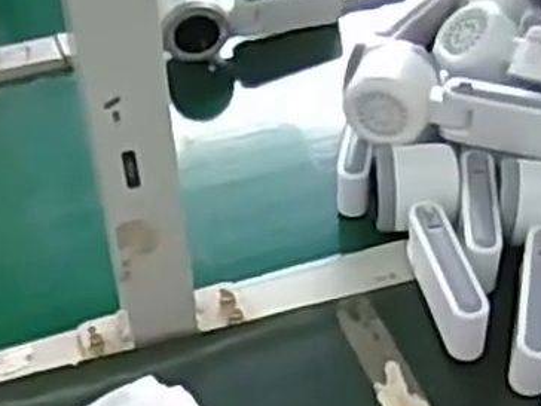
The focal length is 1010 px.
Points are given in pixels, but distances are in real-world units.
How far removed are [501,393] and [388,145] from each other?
0.605ft

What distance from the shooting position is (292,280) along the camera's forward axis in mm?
657

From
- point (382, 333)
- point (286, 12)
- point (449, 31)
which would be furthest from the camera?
point (286, 12)

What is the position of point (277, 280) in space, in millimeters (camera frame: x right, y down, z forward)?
(5, 50, 656)

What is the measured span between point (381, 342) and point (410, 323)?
25 mm

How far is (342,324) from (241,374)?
0.074 meters

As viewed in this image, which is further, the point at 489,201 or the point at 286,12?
the point at 286,12

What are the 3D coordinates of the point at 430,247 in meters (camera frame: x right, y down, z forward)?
(0.099, 0.028, 0.621)

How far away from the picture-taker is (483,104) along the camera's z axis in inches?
26.47

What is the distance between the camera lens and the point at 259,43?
89.7 cm

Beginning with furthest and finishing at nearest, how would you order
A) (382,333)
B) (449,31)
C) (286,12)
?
(286,12), (449,31), (382,333)

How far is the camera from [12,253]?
2.405 ft

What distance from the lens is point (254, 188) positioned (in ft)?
2.413

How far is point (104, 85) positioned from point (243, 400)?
0.199 metres

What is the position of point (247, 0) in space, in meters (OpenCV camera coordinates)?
(-0.019, -0.171, 0.863)

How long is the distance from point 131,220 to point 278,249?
0.568ft

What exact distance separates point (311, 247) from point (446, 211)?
0.102 meters

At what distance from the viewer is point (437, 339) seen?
2.000 ft

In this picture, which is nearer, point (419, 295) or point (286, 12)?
point (419, 295)

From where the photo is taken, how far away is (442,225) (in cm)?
63.0

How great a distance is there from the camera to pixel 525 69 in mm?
684

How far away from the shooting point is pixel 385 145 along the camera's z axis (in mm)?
683

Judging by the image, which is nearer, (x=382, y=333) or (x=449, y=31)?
(x=382, y=333)
